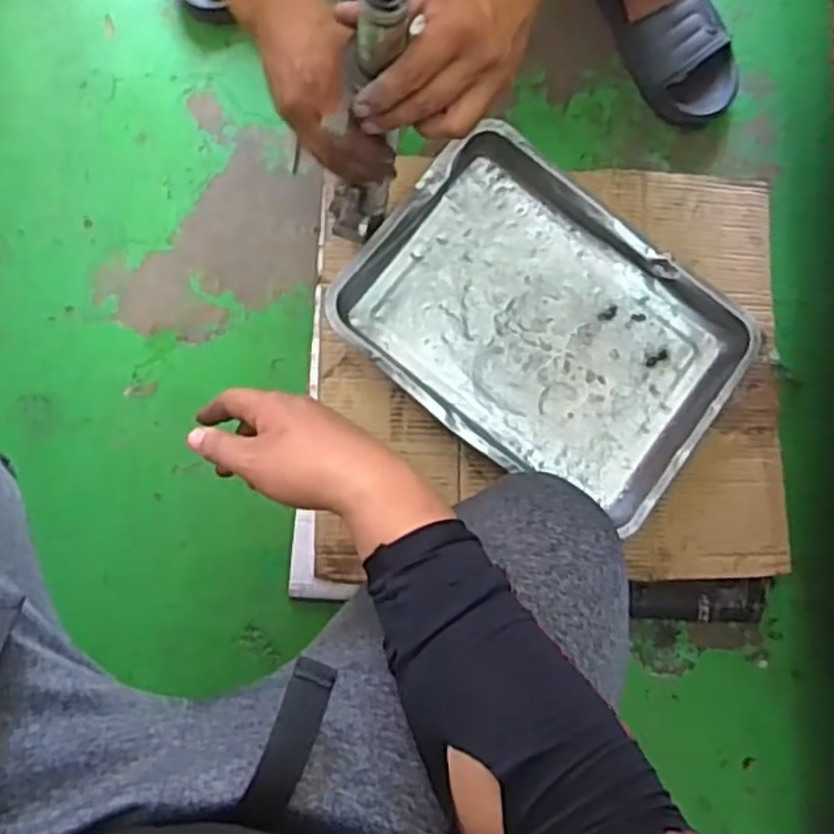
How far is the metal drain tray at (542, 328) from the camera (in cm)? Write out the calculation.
Opposite edges: (391, 211), (693, 451)
True size ≈ 40.1 cm
Size in pixels = √((693 - 391)² + (451 - 211)²) = 386 px
Focal length ≈ 780 px
Distance from the camera = focal length · true size / size in pixels = 780 · 40.1 / 386 = 81.0 cm
